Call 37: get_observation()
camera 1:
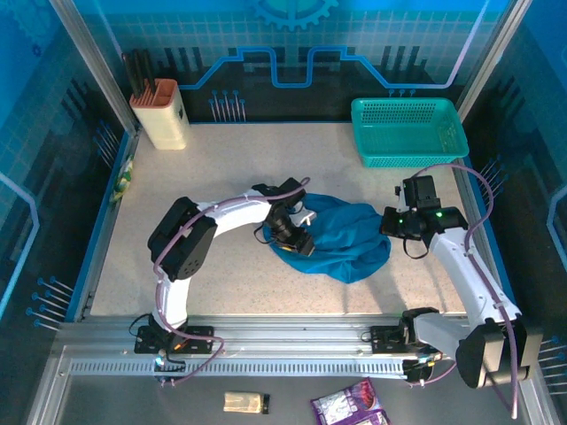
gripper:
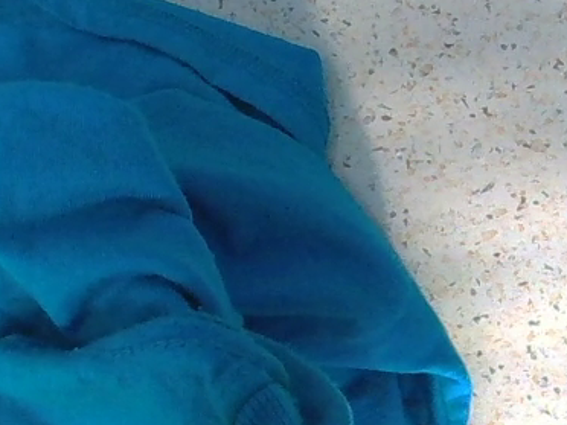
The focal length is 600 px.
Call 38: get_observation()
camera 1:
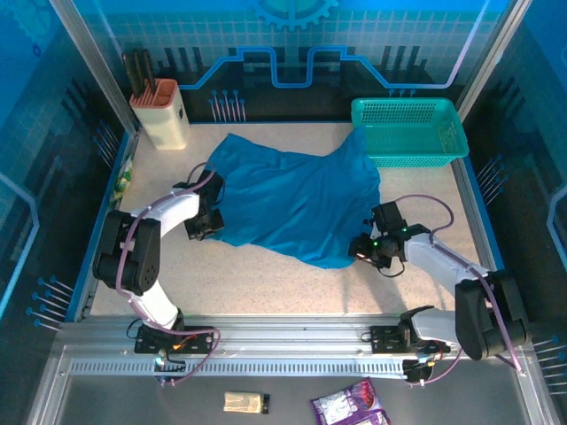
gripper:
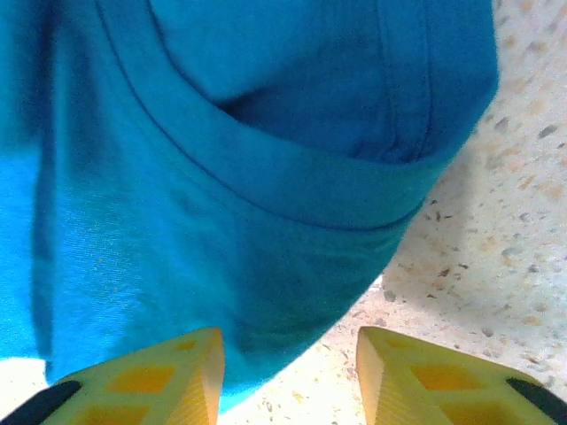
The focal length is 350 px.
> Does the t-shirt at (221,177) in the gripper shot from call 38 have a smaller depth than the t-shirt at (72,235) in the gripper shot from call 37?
Yes
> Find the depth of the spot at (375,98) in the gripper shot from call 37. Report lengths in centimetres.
22.8 centimetres
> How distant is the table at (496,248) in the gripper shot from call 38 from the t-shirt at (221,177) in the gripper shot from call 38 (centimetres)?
7.4 centimetres
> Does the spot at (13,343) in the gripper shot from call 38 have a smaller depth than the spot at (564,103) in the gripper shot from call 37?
Yes
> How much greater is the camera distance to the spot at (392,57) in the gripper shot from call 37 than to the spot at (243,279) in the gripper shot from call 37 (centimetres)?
3.8 centimetres
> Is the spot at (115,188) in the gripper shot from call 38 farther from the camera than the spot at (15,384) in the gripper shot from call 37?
No
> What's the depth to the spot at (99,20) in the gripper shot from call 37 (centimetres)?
24.1 centimetres
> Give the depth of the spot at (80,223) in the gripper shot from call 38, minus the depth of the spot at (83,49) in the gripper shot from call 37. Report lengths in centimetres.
-13.9 centimetres
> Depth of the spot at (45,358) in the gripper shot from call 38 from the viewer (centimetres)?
12.9 centimetres
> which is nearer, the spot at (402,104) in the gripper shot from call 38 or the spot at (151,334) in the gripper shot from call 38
The spot at (402,104) in the gripper shot from call 38
